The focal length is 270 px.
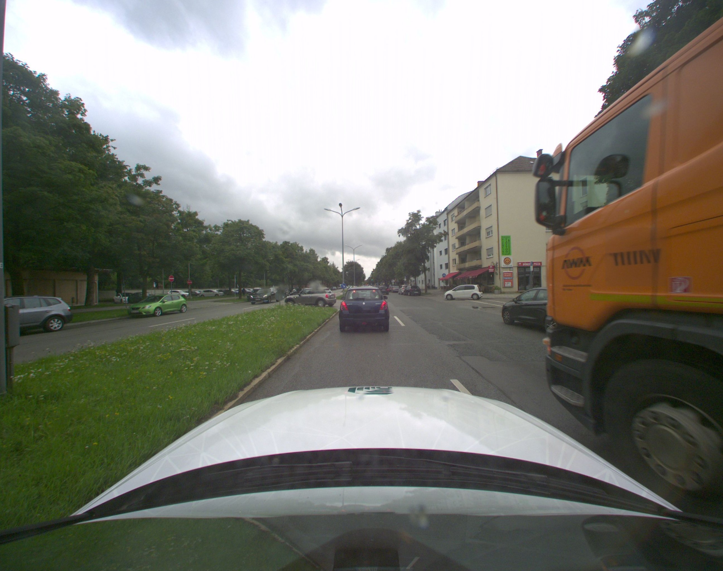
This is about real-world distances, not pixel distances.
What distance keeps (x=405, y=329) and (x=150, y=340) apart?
7241 mm

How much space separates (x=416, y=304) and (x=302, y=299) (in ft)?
29.4

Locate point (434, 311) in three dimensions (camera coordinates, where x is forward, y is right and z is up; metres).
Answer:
(15.58, 3.92, -1.58)

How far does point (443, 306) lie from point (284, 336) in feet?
49.5

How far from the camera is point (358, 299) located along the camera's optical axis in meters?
8.83

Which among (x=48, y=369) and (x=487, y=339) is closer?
(x=48, y=369)

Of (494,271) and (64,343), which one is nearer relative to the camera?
(64,343)

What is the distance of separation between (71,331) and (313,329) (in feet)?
39.2

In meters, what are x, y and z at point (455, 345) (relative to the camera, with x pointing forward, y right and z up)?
(6.86, 2.26, -1.53)

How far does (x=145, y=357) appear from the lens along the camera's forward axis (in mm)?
5163

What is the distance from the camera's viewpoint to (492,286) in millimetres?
35429

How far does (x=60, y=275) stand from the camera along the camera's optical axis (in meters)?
26.0

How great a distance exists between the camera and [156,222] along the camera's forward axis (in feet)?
66.4

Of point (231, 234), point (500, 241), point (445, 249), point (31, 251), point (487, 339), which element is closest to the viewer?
point (487, 339)

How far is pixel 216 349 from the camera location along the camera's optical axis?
18.3 feet

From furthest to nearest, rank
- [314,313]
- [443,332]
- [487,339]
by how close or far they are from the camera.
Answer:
[314,313]
[443,332]
[487,339]

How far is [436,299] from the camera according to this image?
94.6 ft

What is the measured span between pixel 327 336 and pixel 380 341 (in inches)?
64.9

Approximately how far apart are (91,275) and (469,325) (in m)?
32.4

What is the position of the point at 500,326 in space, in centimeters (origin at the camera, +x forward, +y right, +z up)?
(988, 491, -152)

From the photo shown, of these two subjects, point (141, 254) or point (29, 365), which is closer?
point (29, 365)

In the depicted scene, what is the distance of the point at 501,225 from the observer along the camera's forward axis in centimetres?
3289

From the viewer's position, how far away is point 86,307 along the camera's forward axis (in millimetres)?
23521
